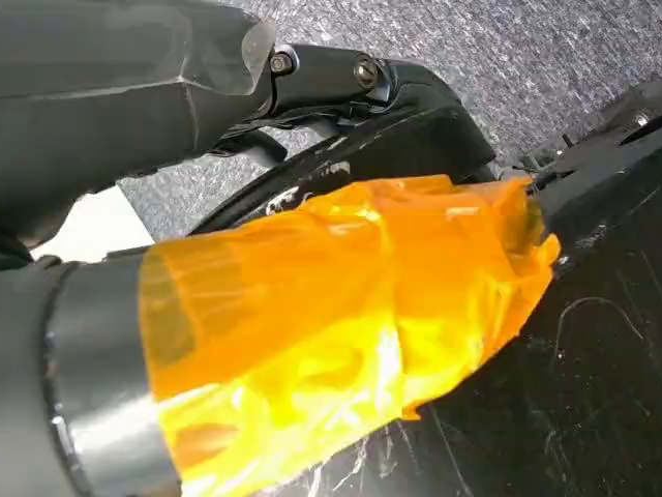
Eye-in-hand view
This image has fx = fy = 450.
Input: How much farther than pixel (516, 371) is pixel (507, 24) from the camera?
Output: about 11.3 centimetres
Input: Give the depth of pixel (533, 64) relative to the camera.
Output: about 14.7 centimetres
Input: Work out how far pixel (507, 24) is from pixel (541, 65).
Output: about 1.8 centimetres
